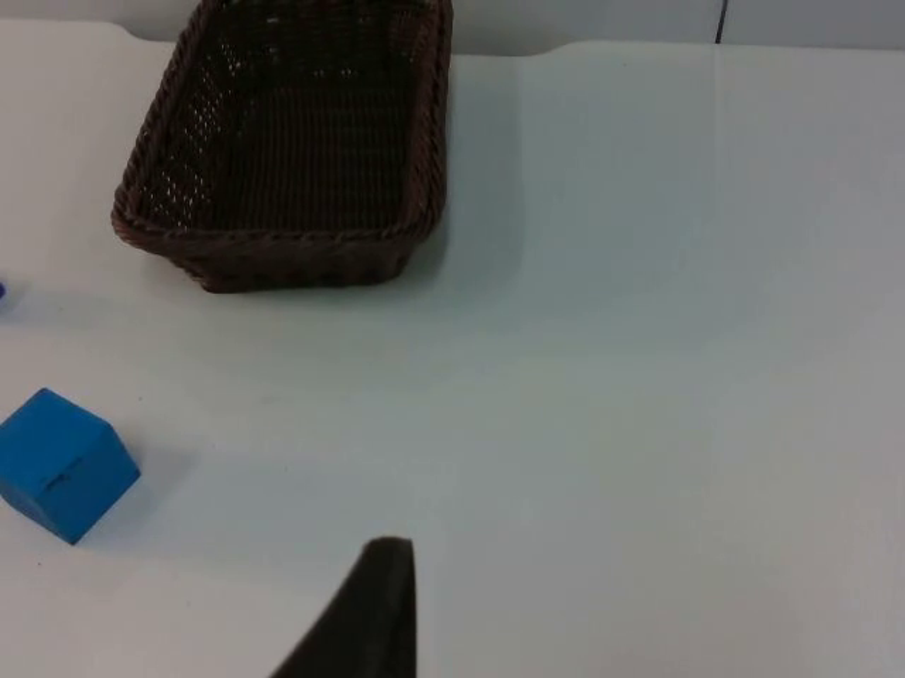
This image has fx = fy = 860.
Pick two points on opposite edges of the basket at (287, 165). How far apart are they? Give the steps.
Real size ≈ 19.3 cm
Edge pixels: (136, 146), (444, 146)
Size in the image = 444 - 136 = 308 px
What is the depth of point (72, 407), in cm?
43.8
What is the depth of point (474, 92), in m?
0.695
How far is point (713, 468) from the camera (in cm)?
45.6
